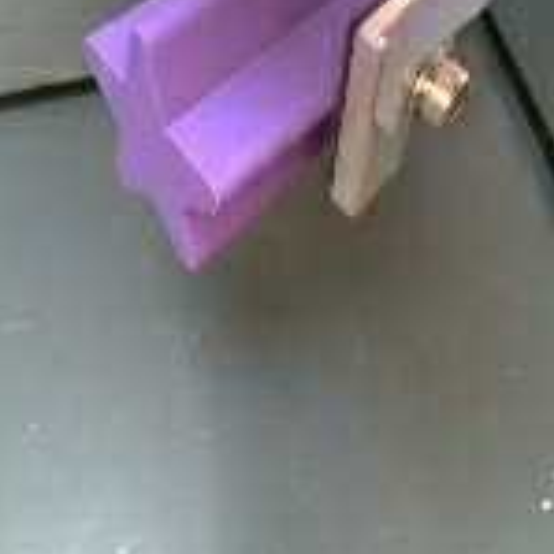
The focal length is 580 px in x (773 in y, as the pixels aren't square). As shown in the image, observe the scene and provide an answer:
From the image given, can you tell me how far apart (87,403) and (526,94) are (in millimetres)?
194

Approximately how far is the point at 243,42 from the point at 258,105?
0.012 meters

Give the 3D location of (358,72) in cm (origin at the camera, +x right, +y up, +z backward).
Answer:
(1.6, 2.9, -11.0)

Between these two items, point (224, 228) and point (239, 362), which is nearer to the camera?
point (224, 228)

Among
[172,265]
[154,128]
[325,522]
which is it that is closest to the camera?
[154,128]

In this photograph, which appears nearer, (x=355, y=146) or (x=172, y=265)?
(x=355, y=146)

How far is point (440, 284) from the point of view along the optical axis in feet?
0.677

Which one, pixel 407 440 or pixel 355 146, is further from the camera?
pixel 407 440

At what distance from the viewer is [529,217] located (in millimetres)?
220

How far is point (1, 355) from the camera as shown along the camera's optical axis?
18.5 centimetres

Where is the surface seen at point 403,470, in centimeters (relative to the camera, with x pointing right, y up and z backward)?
(3.8, -4.4, -18.1)

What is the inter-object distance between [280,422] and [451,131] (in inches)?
4.48

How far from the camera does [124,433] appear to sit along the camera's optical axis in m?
0.179

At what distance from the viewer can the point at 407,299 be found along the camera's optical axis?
20.3 centimetres

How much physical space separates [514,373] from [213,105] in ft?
0.421

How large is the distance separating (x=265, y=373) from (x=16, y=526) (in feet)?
0.264

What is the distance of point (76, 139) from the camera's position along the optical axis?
0.715 feet

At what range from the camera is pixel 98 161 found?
0.215 m

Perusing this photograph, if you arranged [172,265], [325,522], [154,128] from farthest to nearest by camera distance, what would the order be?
[172,265], [325,522], [154,128]

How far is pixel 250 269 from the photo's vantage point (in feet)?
0.666

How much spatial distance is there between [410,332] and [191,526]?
0.278 feet

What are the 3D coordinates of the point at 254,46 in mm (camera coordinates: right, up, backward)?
(-5, 38, -126)

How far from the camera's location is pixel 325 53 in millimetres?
128
